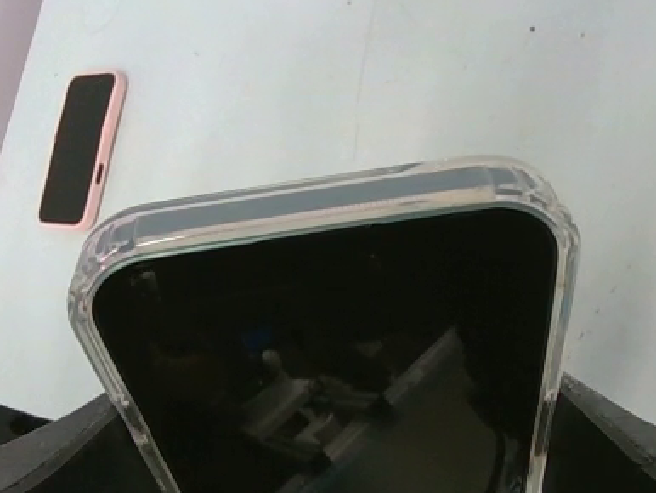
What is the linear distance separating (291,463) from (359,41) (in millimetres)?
419

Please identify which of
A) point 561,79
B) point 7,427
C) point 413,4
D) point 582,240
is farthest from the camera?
point 413,4

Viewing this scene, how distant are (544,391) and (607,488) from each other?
25 mm

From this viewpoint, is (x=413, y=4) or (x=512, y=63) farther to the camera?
(x=413, y=4)

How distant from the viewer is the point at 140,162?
60.0 cm

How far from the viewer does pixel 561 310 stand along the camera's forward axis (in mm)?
109

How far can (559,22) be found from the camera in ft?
1.372

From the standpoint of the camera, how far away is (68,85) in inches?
26.31

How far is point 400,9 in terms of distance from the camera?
1.599ft

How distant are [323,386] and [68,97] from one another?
622 mm

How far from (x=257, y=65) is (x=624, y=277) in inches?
13.10

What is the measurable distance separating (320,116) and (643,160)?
9.08 inches

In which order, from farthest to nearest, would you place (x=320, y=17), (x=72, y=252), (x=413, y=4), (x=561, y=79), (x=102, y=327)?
(x=72, y=252) → (x=320, y=17) → (x=413, y=4) → (x=561, y=79) → (x=102, y=327)

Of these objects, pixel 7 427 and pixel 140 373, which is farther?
pixel 7 427

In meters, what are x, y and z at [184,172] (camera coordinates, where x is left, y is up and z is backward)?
(0.119, 0.060, -0.566)

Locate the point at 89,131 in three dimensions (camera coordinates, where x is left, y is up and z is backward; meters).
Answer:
(0.220, 0.105, -0.634)

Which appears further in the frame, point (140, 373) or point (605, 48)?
point (605, 48)

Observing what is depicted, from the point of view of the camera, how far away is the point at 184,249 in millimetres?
98

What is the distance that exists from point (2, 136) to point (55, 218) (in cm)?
21.1

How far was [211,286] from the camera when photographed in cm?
10.2

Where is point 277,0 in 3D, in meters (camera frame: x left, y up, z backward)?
(0.040, 0.197, -0.555)

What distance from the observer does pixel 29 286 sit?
64.6 cm

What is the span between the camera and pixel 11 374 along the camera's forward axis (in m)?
0.633
